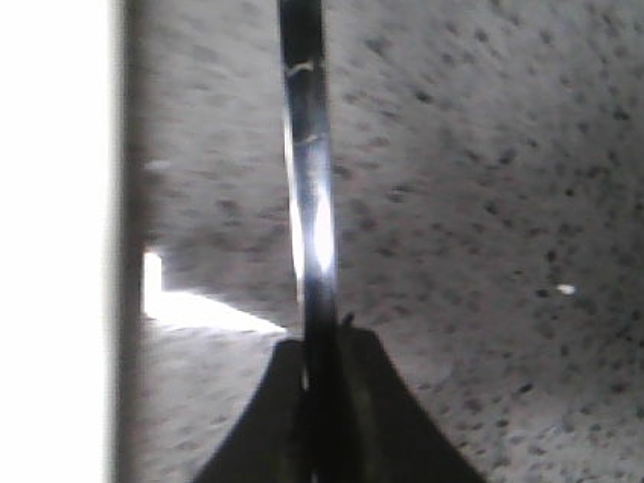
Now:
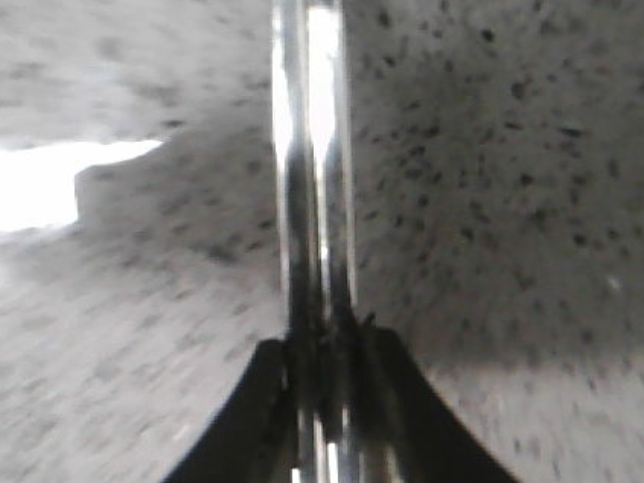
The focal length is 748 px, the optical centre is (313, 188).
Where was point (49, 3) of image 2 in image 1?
[628, 126]
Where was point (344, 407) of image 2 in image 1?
moved
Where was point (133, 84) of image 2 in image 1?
out of view
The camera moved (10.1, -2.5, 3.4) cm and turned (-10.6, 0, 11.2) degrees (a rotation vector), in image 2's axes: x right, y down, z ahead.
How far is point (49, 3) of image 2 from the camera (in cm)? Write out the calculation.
In image 1: (628, 126)
Lens distortion: small
Without the rotation = (628, 126) rotated by (10.6, 0, -11.2) degrees = (608, -80)
Disparity in x = 608 − 49 = 559 px
Pixels from centre = 608 − 313 = 295 px
Depth = (focal length × move right − pixels from centre × move ahead) ÷ disparity = (748 × 10.1 − 295 × 3.4) ÷ 559 = (7554.8 − 1003) ÷ 559 = 6551.8 ÷ 559 = 11.7 cm
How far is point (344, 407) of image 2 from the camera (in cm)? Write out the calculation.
In image 1: it moved, so can't triangulate
Estimated depth ≈ 11.6 cm
